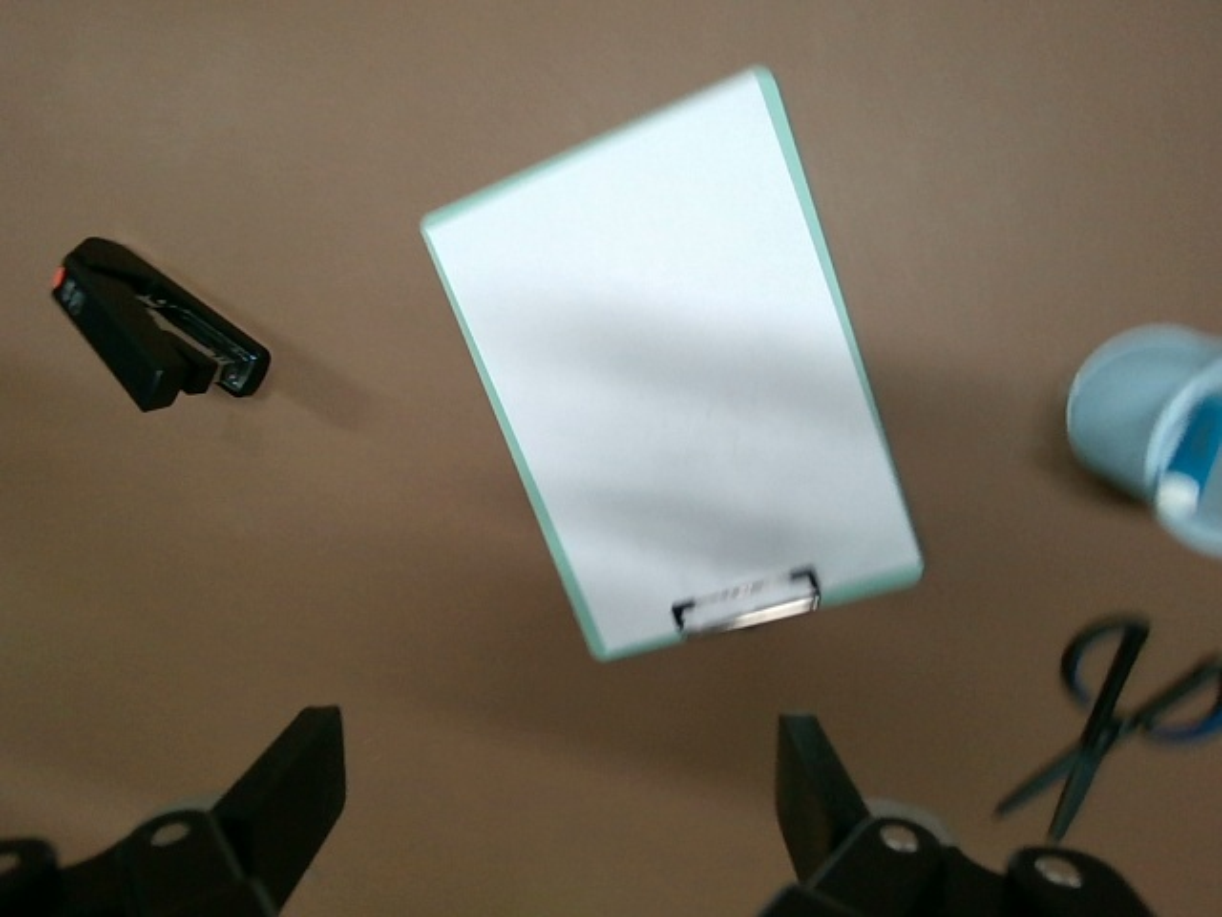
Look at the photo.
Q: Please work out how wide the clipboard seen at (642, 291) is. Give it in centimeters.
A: 22.1 centimeters
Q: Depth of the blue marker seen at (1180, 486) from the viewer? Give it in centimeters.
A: 30.8 centimeters
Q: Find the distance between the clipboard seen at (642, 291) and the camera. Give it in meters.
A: 0.438 meters
